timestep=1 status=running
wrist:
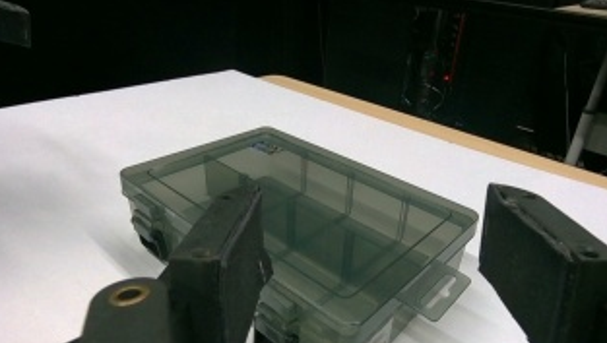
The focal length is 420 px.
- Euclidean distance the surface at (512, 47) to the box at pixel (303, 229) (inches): 75
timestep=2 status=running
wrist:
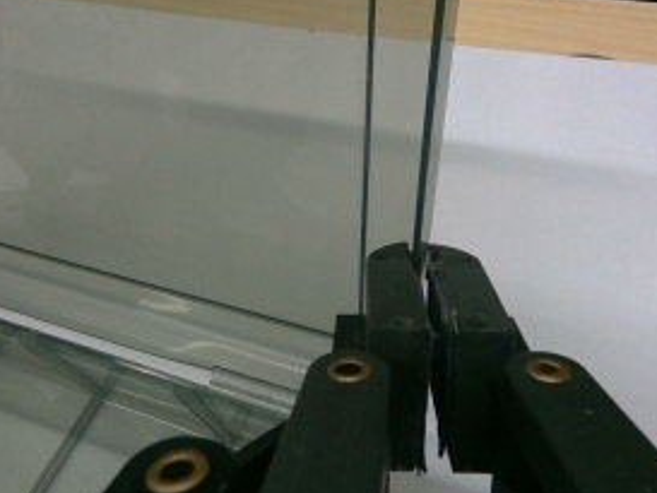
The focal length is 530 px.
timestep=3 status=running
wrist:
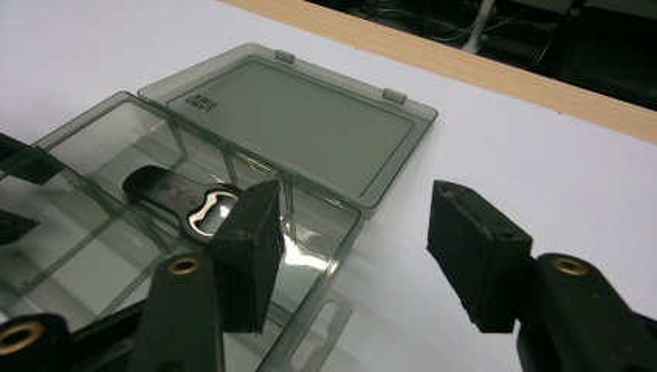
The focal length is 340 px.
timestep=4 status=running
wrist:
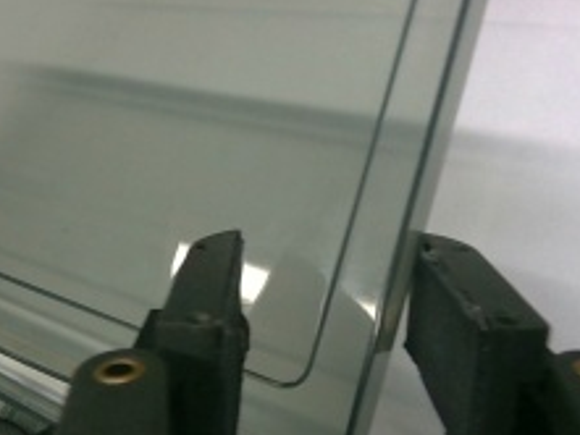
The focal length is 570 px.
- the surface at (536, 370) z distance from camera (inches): 3
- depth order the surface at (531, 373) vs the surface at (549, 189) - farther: surface at (549, 189)
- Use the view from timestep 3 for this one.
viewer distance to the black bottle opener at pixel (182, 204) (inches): 8
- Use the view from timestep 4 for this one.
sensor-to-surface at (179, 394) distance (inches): 3
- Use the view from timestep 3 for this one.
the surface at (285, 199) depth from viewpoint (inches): 8
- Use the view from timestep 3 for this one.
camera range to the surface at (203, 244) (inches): 8
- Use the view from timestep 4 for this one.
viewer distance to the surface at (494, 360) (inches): 3
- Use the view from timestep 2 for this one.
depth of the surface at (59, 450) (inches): 7
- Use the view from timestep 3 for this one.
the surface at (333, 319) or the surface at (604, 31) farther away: surface at (604, 31)
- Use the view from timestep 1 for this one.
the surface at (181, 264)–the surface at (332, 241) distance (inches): 8
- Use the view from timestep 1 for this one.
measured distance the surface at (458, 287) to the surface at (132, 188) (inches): 8
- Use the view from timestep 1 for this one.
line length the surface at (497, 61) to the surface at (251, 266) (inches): 82
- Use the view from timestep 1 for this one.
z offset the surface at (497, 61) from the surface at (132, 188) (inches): 63
